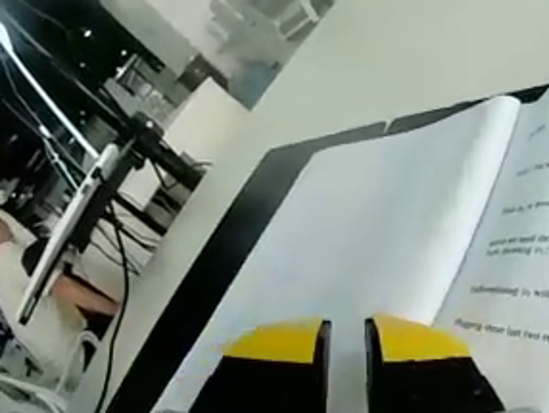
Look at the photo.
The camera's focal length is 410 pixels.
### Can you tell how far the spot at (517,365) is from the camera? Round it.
Close to 9 cm.

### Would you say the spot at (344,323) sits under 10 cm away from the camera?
no

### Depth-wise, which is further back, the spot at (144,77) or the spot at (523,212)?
It would be the spot at (144,77).

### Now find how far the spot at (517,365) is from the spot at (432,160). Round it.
Approximately 11 cm.

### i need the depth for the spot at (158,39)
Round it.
Depth: 425 cm.

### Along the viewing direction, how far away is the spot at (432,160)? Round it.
Its depth is about 18 cm.

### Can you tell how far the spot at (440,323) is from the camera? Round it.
Roughly 12 cm from the viewpoint.

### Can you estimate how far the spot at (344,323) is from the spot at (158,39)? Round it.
Roughly 473 cm in a straight line.

